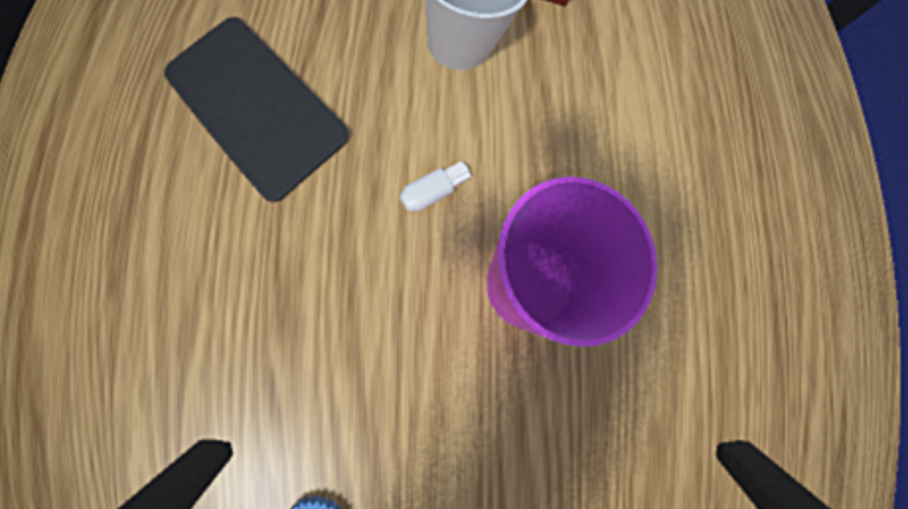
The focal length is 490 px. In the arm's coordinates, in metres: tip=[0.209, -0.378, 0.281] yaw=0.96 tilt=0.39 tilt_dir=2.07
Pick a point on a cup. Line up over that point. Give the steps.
Cup: at (573, 263)
Going straight down, the gripper lands at: (410, 386)
Gap right in the picture: about 0.103 m
Gap up in the picture: about 0.079 m
Picture right, in the arm's axes = (cos(yaw), sin(yaw)) = (cos(0.96), sin(0.96)) = (0.574, 0.819)
Picture up, in the arm's axes = (-sin(yaw), cos(yaw)) = (-0.819, 0.574)
Move = gap right * picture right + gap up * picture up = 0.103 * (0.574, 0.819) + 0.079 * (-0.819, 0.574) = (-0.006, 0.130) m
Target = tip + move = (0.209, -0.378) + (-0.006, 0.130) = (0.203, -0.248) m
Length of the move = sqrt((-0.006)^2 + 0.130^2) = 0.130 m
Lined up before moving (within 0.02 m)? 0.130 >= 0.02, so no
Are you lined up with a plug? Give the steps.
Plug: at (433, 186)
Going straight down, the gripper lands at: (410, 386)
Gap right in the picture: about 0.010 m
Gap up in the picture: about 0.125 m
Picture right, in the arm's axes = (cos(yaw), sin(yaw)) = (cos(0.96), sin(0.96)) = (0.574, 0.819)
Picture up, in the arm's axes = (-sin(yaw), cos(yaw)) = (-0.819, 0.574)
Move = gap right * picture right + gap up * picture up = 0.010 * (0.574, 0.819) + 0.125 * (-0.819, 0.574) = (-0.097, 0.080) m
Target = tip + move = (0.209, -0.378) + (-0.097, 0.080) = (0.112, -0.298) m
Length of the move = sqrt((-0.097)^2 + 0.080^2) = 0.126 m
Lined up (within 0.02 m)? 0.126 >= 0.02, so no
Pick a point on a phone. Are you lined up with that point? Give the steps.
Phone: at (255, 109)
Going straight down, the gripper lands at: (410, 386)
Gap right in the picture: about -0.116 m
Gap up in the picture: about 0.178 m
Picture right, in the arm's axes = (cos(yaw), sin(yaw)) = (cos(0.96), sin(0.96)) = (0.574, 0.819)
Picture up, in the arm's axes = (-sin(yaw), cos(yaw)) = (-0.819, 0.574)
Move = gap right * picture right + gap up * picture up = -0.116 * (0.574, 0.819) + 0.178 * (-0.819, 0.574) = (-0.212, 0.007) m
Target = tip + move = (0.209, -0.378) + (-0.212, 0.007) = (-0.003, -0.371) m
Length of the move = sqrt((-0.212)^2 + 0.007^2) = 0.212 m
Lined up (within 0.02 m)? 0.212 >= 0.02, so no
